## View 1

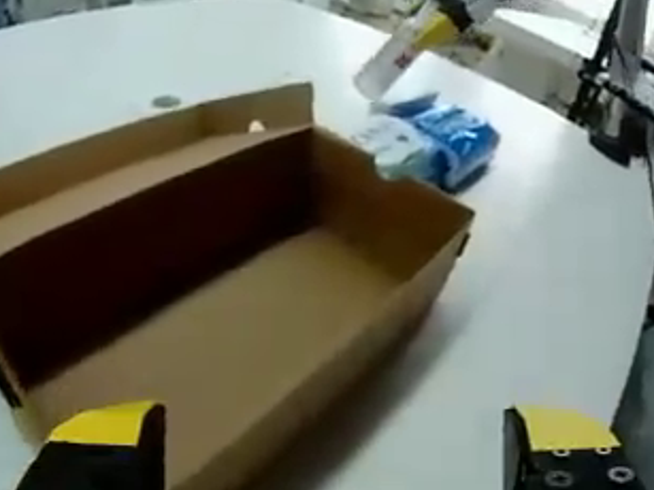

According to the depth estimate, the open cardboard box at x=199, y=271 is 33 centimetres from the camera.
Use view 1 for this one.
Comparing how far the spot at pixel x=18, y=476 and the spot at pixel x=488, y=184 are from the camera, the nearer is the spot at pixel x=18, y=476.
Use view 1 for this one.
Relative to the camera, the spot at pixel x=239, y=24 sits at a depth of 89 centimetres.
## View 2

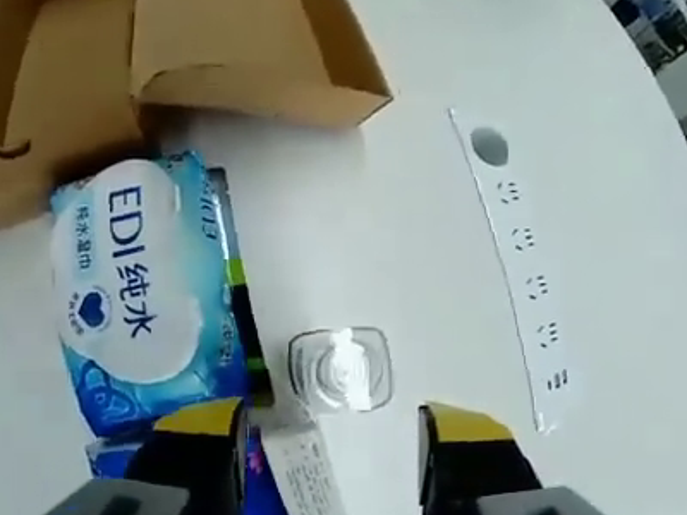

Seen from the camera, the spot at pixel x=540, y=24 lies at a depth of 38 centimetres.
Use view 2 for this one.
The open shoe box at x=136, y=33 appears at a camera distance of 15 centimetres.
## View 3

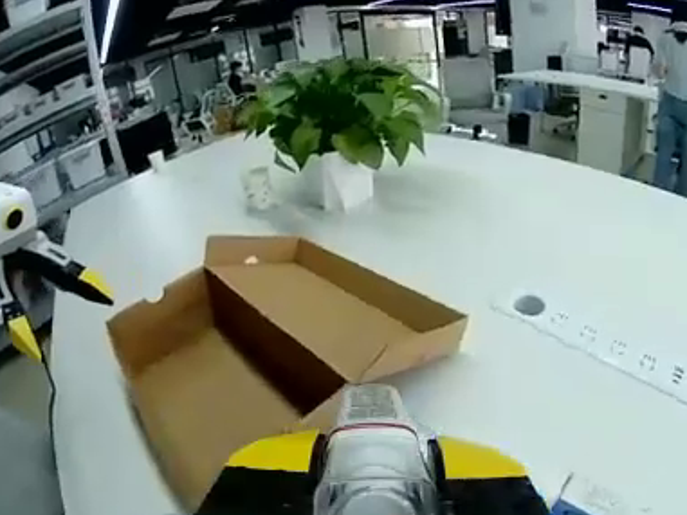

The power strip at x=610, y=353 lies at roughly 34 centimetres from the camera.
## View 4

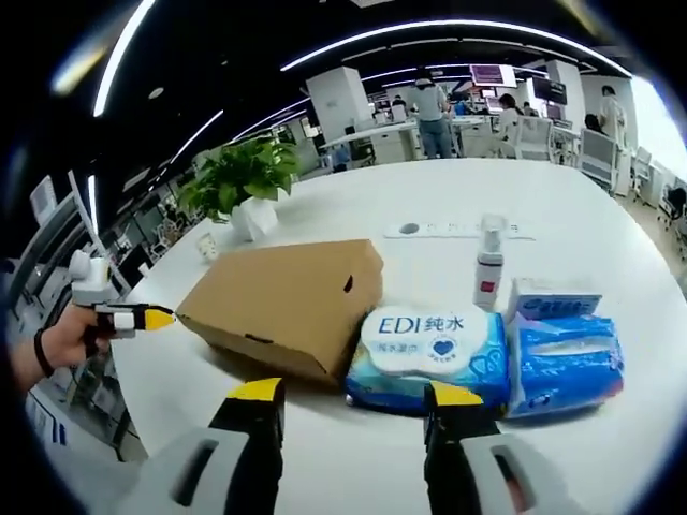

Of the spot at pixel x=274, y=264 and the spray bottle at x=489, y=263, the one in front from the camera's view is the spray bottle at x=489, y=263.
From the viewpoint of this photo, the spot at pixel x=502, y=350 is 15 centimetres away.
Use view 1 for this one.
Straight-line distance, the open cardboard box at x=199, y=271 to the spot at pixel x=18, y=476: 20 centimetres.
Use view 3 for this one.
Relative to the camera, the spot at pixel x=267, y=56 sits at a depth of 590 centimetres.
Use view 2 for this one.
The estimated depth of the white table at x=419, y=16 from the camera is 32 centimetres.
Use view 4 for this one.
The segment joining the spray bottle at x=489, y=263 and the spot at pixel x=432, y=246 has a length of 19 centimetres.
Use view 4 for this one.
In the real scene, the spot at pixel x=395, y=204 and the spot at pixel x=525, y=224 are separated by 32 centimetres, point to point.
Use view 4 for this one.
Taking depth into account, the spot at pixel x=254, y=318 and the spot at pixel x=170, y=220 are 530 centimetres apart.
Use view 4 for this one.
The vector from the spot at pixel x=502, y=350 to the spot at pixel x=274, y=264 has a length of 25 centimetres.
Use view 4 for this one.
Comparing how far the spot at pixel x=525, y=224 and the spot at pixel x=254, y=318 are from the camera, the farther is the spot at pixel x=525, y=224.
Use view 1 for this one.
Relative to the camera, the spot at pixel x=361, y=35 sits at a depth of 99 centimetres.
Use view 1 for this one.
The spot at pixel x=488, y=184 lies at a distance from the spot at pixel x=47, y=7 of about 308 centimetres.
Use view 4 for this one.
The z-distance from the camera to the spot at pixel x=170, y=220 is 360 centimetres.
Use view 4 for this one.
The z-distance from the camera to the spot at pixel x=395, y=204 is 54 centimetres.
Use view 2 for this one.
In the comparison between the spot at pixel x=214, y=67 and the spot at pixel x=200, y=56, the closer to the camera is the spot at pixel x=214, y=67.
